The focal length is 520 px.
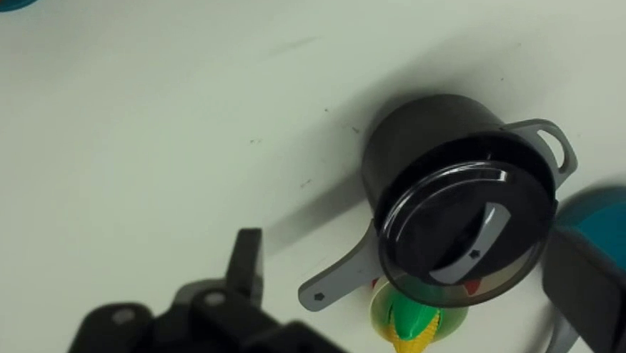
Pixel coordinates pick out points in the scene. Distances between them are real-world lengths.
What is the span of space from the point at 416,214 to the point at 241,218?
158 mm

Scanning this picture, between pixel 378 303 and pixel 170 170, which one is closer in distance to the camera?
pixel 170 170

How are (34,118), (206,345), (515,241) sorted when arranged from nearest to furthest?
(206,345) → (515,241) → (34,118)

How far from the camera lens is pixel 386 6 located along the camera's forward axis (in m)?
0.355

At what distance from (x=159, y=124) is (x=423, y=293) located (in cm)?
22.2

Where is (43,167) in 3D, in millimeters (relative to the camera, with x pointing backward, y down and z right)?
(-383, -6, -199)

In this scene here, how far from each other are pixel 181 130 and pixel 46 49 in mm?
102

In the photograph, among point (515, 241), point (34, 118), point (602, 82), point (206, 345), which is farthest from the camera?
point (602, 82)

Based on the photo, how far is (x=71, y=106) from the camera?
364 mm

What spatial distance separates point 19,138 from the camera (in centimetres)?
37.1

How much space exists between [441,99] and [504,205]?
3.43 inches

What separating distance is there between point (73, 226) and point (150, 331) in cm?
34.0

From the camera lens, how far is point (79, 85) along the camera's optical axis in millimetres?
358

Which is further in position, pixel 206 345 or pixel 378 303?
pixel 378 303

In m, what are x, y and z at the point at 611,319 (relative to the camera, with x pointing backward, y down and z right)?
(-0.128, 0.035, 0.072)

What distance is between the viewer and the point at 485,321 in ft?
1.632

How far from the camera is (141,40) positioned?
0.348 m

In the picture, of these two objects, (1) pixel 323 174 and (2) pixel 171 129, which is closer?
(2) pixel 171 129

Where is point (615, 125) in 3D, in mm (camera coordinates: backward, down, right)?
(-414, -39, 234)

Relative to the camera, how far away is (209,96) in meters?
0.371

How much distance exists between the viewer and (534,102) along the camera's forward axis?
1.306 ft

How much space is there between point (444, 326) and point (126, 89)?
309 millimetres

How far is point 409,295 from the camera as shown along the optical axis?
1.177 ft
